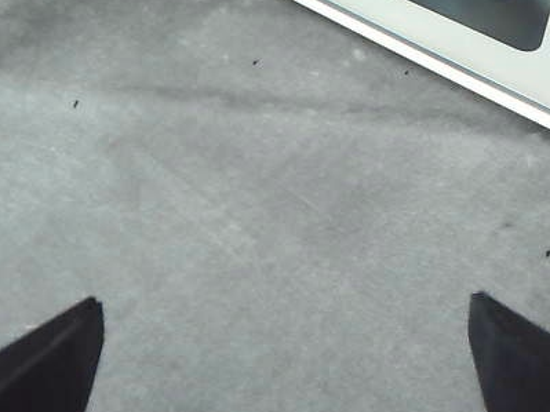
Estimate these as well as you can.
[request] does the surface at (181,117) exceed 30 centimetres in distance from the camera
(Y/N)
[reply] Y
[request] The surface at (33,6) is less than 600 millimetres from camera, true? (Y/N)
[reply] Y
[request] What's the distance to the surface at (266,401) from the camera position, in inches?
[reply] The depth is 12.4 inches.
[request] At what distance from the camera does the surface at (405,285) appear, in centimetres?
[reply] The depth is 32.7 centimetres.
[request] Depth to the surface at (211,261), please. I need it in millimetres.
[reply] 353 millimetres from the camera.
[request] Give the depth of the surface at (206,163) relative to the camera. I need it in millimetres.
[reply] The depth is 383 millimetres.
